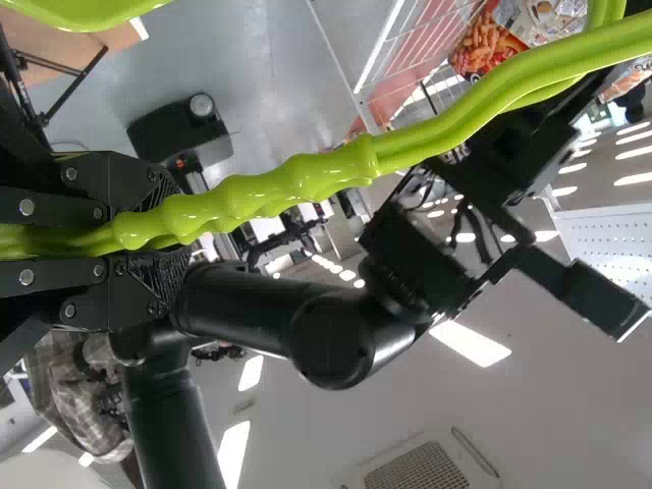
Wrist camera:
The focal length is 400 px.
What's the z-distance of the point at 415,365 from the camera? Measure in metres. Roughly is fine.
3.33 metres
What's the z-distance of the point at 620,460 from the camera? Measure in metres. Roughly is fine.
1.81 metres
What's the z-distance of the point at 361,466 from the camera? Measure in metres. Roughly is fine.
2.54 metres
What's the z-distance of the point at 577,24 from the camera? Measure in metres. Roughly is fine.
0.43 metres
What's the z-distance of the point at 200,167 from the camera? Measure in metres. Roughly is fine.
2.77 metres
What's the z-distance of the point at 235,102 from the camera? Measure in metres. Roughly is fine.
2.85 metres
